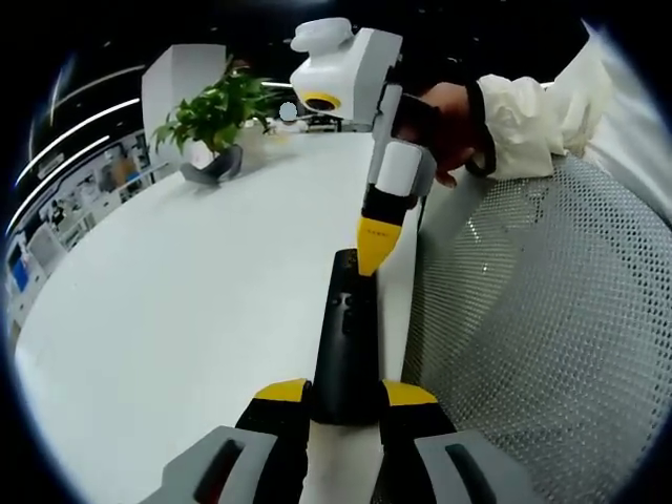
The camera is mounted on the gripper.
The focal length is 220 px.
Input: A curtain drawn sideways across the camera's view hides the leafy plant sooner than the dark remote control. Was it drawn from the right or left?
[a] left [b] right
Output: [a] left
Input: Seen from the reverse side of a transparent slide of this photo, which side of the leafy plant is the dark remote control on: left or right?
[a] right [b] left
Output: [b] left
Input: In a camera coordinate system whose z axis points into the scene, would the leafy plant sit at a lower z than the dark remote control?
[a] yes [b] no
Output: [b] no
Input: In 'the dark remote control is ___ the camera than the leafy plant', which phrase, farther from or closer to, would make the sentence right?
[a] farther from [b] closer to
Output: [b] closer to
